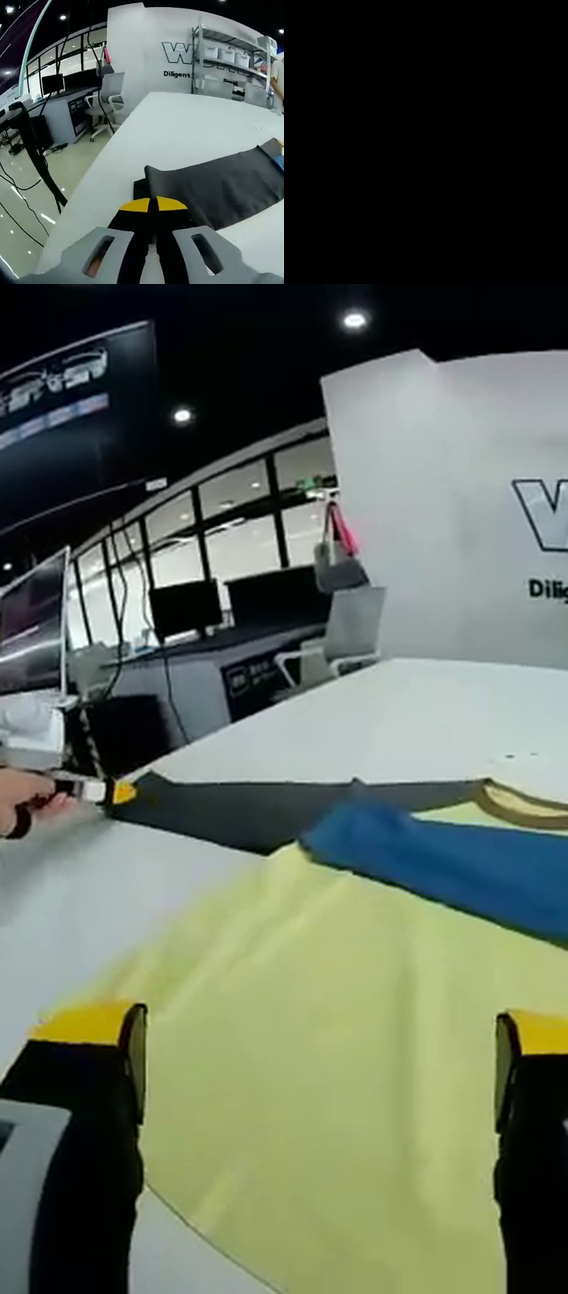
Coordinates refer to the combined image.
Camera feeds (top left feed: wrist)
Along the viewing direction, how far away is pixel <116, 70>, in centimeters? ~212.0 cm
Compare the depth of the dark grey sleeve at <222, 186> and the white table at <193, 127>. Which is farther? the white table
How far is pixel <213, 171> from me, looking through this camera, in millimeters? ~164 mm
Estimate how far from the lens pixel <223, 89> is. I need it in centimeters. ~144.2 cm
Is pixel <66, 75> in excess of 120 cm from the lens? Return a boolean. true
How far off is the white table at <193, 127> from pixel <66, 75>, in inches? ~155.3 in
